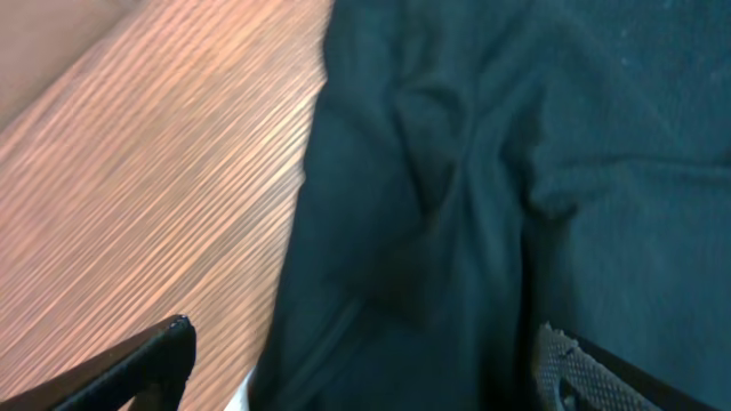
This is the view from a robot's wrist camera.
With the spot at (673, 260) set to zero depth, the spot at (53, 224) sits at 5.5 centimeters.
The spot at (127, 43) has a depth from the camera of 24.4 centimeters.
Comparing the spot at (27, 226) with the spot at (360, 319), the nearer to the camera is the spot at (360, 319).
